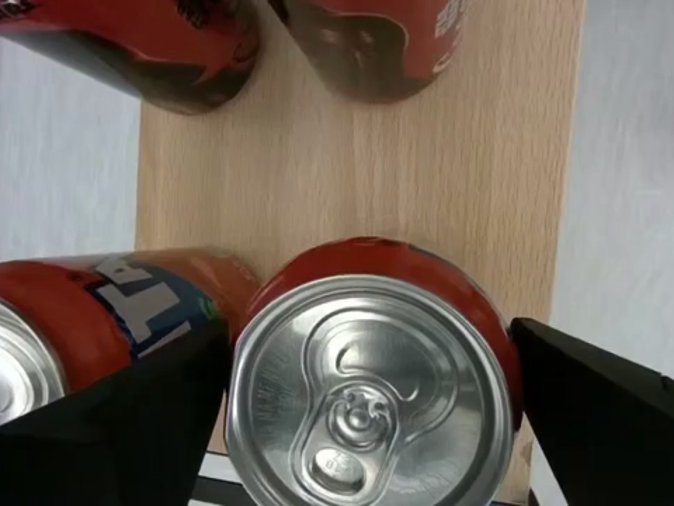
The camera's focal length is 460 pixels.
Measured from the camera, the spot at (365, 234) is 20.1 centimeters away.
Seen from the camera, the spot at (120, 323) lies at a depth of 11.0 centimeters.
The z-distance from the camera to the spot at (115, 446) is 5.9 centimeters.
Comparing the spot at (615, 323) and the spot at (179, 350), the smaller distance from the camera belongs to the spot at (179, 350).
The distance from the spot at (115, 446) to the spot at (120, 323) is 5.7 centimeters.
As the crow flies, the spot at (131, 217) to the spot at (179, 350) is 33.4 centimeters.
